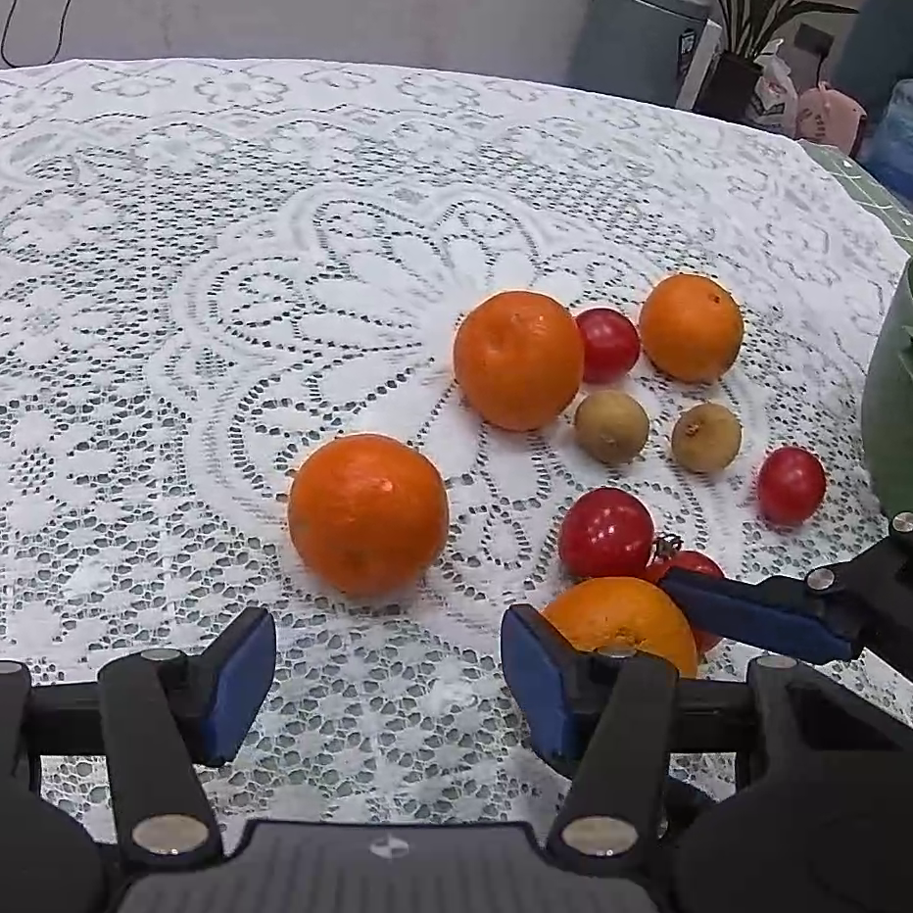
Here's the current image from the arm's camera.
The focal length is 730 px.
**Towing the plant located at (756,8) and the orange located at (370,504) away from the lens together, is the plant the trailing one?**
No

**With y pointing up, when moving the mouse from the plant to the orange located at (370,504), is the vertical offset negative or positive?**
Negative

**Which side of the frame, left or right, would you cut away to lose the orange located at (370,504) while keeping the plant?**
Left

**If someone wrongly assumed the plant and the orange located at (370,504) were equally far from the camera, would they underestimate or overestimate how big the orange located at (370,504) is compared with the plant?**
Overestimate

**Should a gripper that must stay clear of the red fruit located at (609,530) avoid moving right from the plant, as seen by the camera?**
No

**If a cloth is pulled across the picture starting from the left edge, which gets covered first: the red fruit located at (609,530) or the orange located at (370,504)?**
The orange

